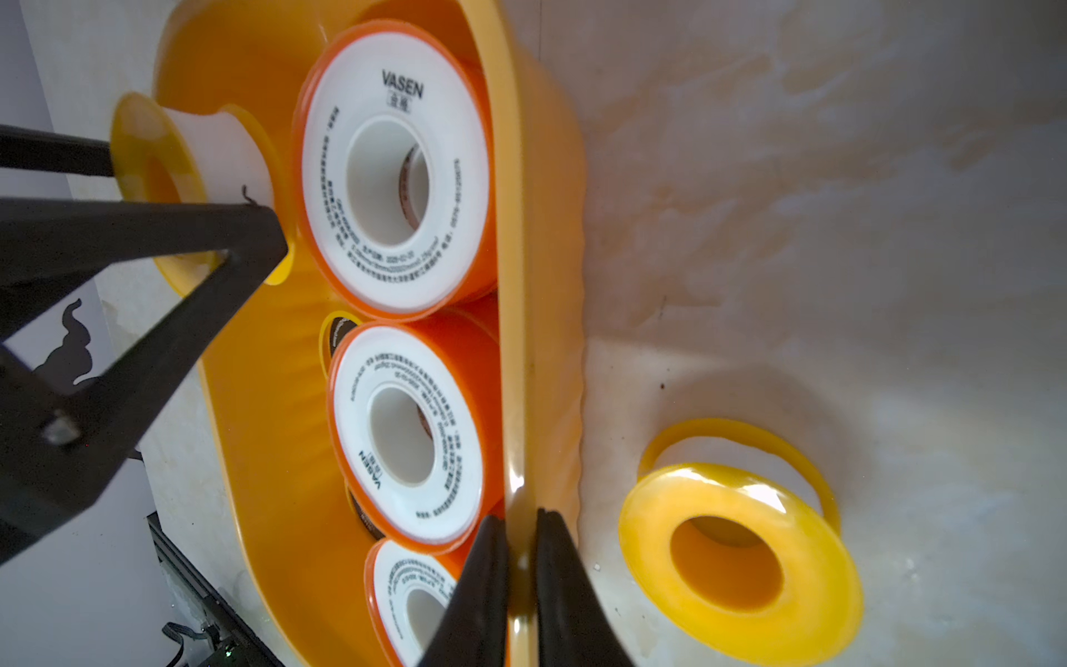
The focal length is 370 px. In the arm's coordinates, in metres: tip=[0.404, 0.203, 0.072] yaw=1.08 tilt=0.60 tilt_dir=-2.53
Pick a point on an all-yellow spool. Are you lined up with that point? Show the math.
All-yellow spool: pixel (219, 150)
Where the gripper would land, going straight down: (603, 437)
Gap right in the picture: about -0.107 m
Gap up in the picture: about 0.095 m
Picture right, in the arm's axes = (cos(yaw), sin(yaw)) = (cos(1.08), sin(1.08)) = (0.471, 0.882)
Picture up, in the arm's axes = (-sin(yaw), cos(yaw)) = (-0.882, 0.471)
Move = gap right * picture right + gap up * picture up = -0.107 * (0.471, 0.882) + 0.095 * (-0.882, 0.471) = (-0.134, -0.050) m
Target = tip + move = (0.404, 0.203) + (-0.134, -0.050) = (0.270, 0.153) m
Distance to move = sqrt((-0.134)^2 + (-0.050)^2) = 0.143 m
Lined up (within 0.02 m)? 0.143 >= 0.02, so no
